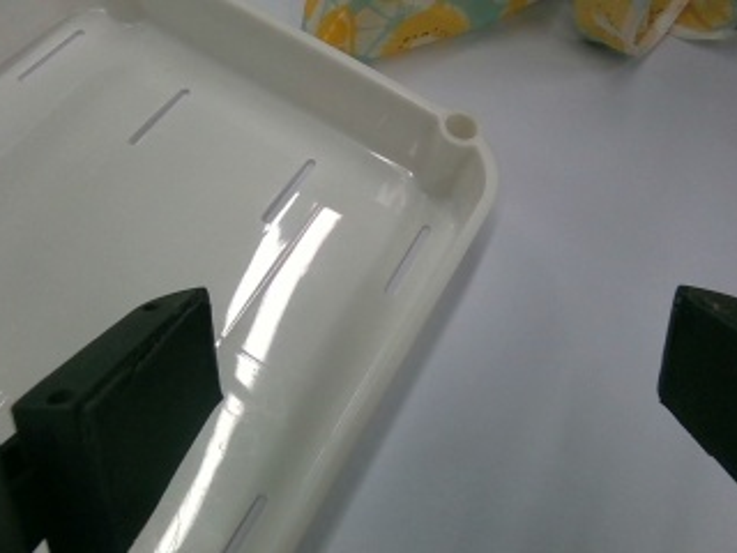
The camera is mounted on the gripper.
[request] Estimate, in the real 3D scene, the distance from the spot at pixel (526, 213) to the tray at (408, 104). Roughly is fine. Reply in plain English.
[reply] Taking depth into account, the spot at pixel (526, 213) and the tray at (408, 104) are 3 inches apart.
[request] Does the spot at pixel (339, 150) or the spot at pixel (616, 464) sit farther from the camera? Reply in plain English.
[reply] Between the spot at pixel (339, 150) and the spot at pixel (616, 464), the one lying at greater depth is the spot at pixel (339, 150).
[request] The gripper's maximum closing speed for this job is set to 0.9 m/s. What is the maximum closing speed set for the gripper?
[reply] The maximum closing speed is 0.9 m/s.
[request] At what distance from the camera does the tray at (408, 104) appear? Roughly is fine. Reply in plain English.
[reply] The depth of the tray at (408, 104) is 7 inches.
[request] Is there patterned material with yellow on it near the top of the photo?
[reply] Yes, there is.
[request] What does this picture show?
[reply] A shiny off-white plastic tray with slots sits on a pale surface between two dark gripper fingers, with yellow and teal patterned material at the top.
